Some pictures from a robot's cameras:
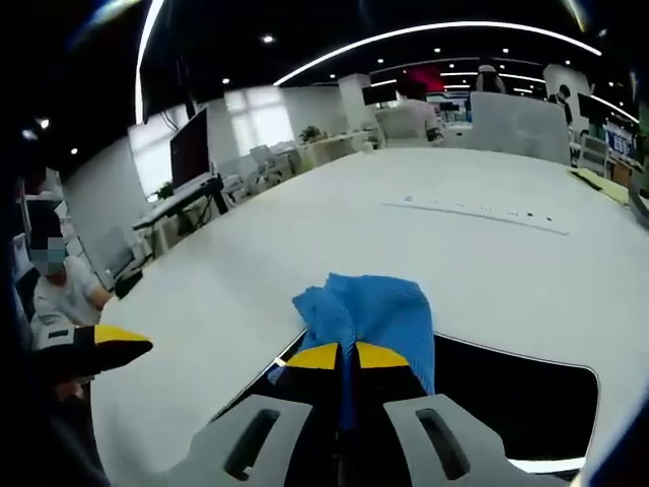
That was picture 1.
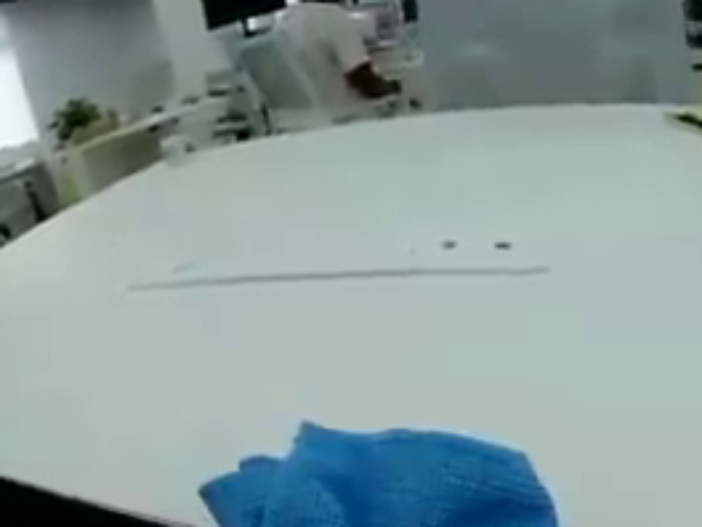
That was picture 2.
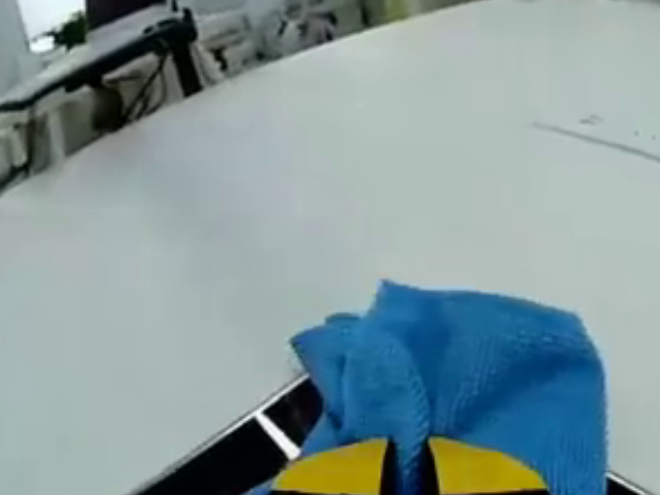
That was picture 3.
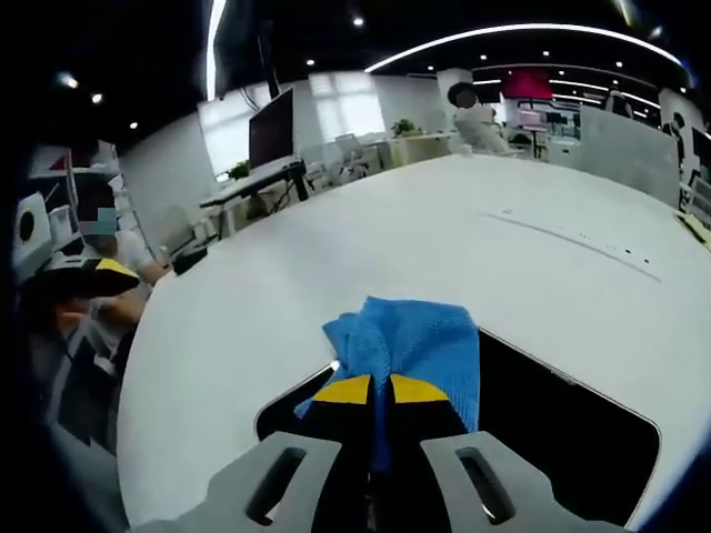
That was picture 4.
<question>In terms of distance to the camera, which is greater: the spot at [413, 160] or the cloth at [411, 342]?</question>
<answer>the spot at [413, 160]</answer>
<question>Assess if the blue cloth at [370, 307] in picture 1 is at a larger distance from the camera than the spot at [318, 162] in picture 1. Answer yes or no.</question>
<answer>no</answer>
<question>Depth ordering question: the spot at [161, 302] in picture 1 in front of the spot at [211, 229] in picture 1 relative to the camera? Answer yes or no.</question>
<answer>yes</answer>
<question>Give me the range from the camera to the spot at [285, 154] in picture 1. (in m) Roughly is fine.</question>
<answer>It's 3.7 meters away.</answer>
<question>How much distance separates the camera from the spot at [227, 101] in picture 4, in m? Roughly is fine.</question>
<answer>Looks like 2.7 meters.</answer>
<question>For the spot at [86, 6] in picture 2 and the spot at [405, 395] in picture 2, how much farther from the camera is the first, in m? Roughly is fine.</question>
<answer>4.7 meters.</answer>
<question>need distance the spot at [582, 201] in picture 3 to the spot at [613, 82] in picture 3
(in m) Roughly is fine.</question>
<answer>~0.2 meters</answer>
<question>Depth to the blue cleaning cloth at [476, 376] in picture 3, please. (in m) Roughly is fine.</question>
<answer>The depth is 0.1 meters.</answer>
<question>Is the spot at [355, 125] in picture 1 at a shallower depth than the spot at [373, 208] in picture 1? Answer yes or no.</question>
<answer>no</answer>
